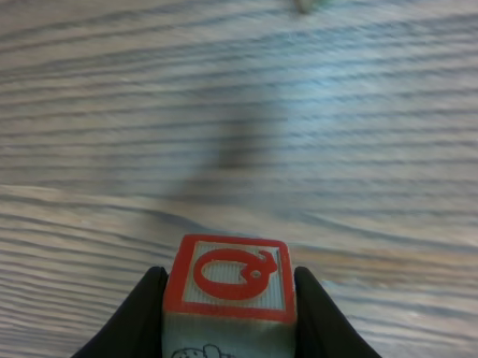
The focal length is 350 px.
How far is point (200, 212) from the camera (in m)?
0.165
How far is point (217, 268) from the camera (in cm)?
8.3
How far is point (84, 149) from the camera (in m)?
0.167
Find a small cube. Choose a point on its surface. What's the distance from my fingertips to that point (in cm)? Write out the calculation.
Where the fingertips would meet: pixel (216, 288), depth ≈ 9.5 cm
Small cube: pixel (230, 292), depth ≈ 7.7 cm
Forward = object depth - fingertip depth = 7.7 - 9.5 = -1.8 cm
Right of the fingertips ≈ 0.3 cm
Down from the fingertips ≈ -0.6 cm
Straight-line distance = sqrt(forward^2 + right^2 + down^2) = sqrt((-1.8)^2 + 0.3^2 + (-0.6)^2) = 1.9 cm
